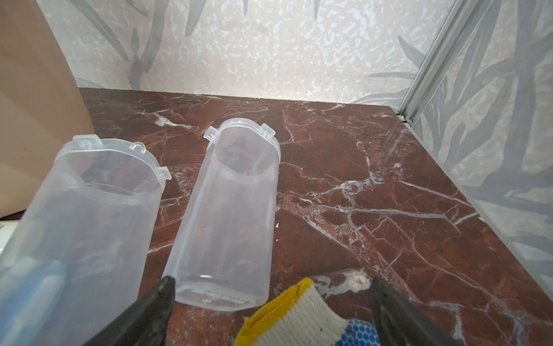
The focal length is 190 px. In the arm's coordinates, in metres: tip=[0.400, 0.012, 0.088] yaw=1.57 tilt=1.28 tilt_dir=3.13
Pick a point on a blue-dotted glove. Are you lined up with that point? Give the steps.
Blue-dotted glove: pixel (299, 317)
Where the gripper would land if lowered vertically: (266, 320)
Error right in the image: about 0.025 m
Error up in the image: about 0.003 m
Image right, in the arm's axes = (cos(yaw), sin(yaw)) = (cos(1.57), sin(1.57)) = (0.001, 1.000)
Image up, in the arm's axes = (-sin(yaw), cos(yaw)) = (-1.000, 0.001)
Move = error right * image right + error up * image up = 0.025 * (0.001, 1.000) + 0.003 * (-1.000, 0.001) = (-0.003, 0.025) m
Target = tip + move = (0.400, 0.012) + (-0.003, 0.025) = (0.397, 0.037) m
Distance to move = sqrt((-0.003)^2 + 0.025^2) = 0.025 m
Lined up (within 0.02 m)? 0.025 >= 0.02, so no
